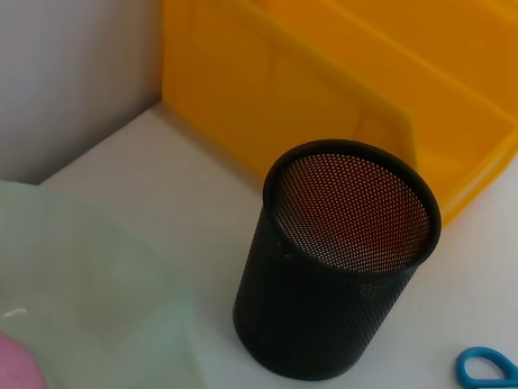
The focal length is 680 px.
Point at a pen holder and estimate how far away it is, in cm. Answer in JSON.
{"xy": [335, 276], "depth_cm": 29.3}
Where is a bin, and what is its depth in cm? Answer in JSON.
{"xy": [324, 79], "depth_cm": 35.3}
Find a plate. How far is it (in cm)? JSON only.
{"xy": [111, 292], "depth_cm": 35.2}
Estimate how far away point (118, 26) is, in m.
0.410
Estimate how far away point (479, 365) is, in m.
0.394
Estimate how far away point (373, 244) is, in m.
0.368
